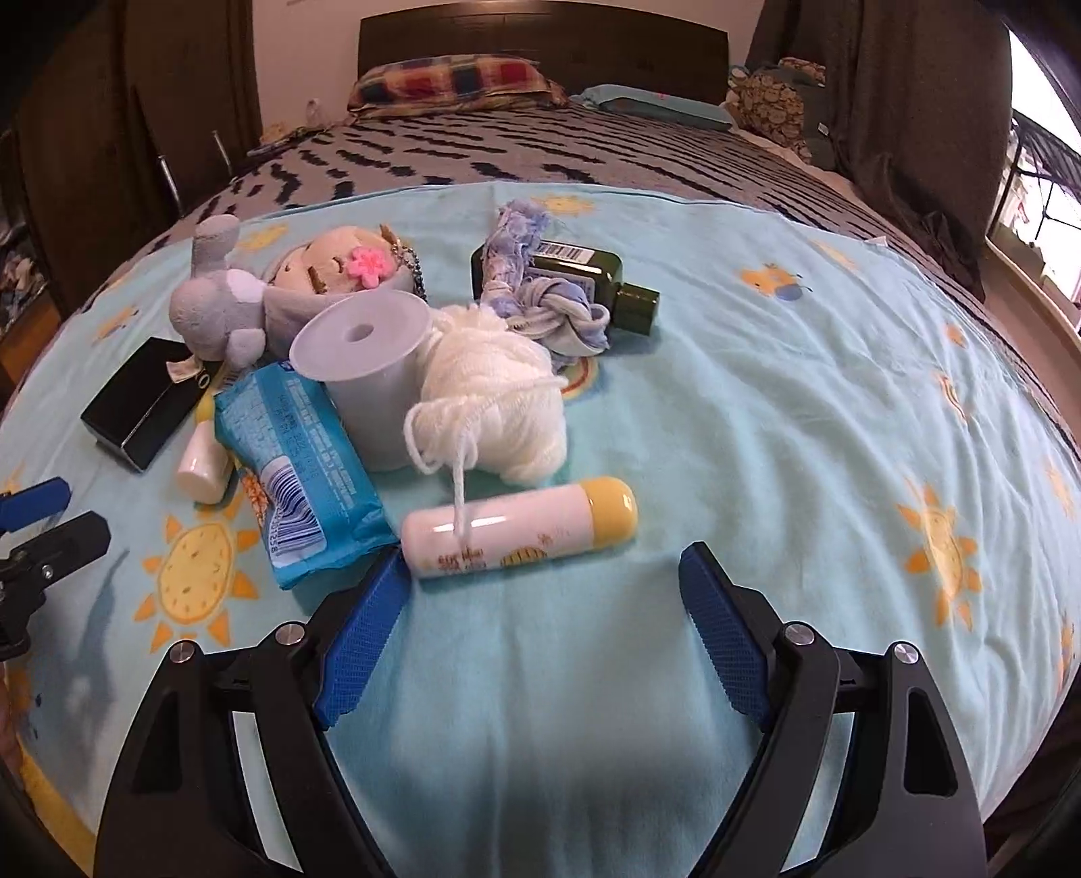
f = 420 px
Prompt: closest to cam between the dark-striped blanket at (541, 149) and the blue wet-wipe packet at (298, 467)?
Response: blue wet-wipe packet

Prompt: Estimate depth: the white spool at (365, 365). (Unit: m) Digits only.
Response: 0.112

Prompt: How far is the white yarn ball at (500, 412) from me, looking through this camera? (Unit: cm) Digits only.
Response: 11.1

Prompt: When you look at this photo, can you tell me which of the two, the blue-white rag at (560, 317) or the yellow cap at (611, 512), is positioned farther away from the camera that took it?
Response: blue-white rag

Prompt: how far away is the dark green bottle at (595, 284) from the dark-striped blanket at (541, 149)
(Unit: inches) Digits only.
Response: 19.6

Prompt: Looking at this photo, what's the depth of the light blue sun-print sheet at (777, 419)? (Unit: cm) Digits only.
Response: 14.6

